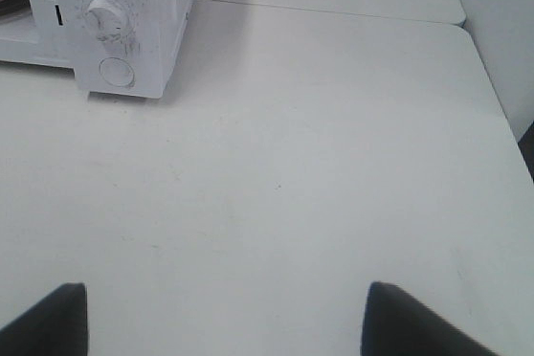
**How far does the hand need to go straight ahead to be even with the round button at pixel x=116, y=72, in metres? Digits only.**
0.409

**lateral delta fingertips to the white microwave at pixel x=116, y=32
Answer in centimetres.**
left: 9.4

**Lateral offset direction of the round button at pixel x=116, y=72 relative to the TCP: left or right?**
left

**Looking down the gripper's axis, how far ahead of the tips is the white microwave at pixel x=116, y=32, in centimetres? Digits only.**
36.4

